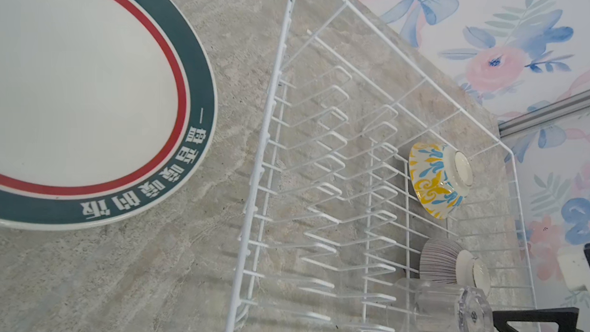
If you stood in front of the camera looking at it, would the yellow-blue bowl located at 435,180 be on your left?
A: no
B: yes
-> B
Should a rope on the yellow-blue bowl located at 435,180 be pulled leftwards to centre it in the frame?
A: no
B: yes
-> B
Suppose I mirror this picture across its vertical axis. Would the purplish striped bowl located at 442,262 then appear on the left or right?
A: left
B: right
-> A
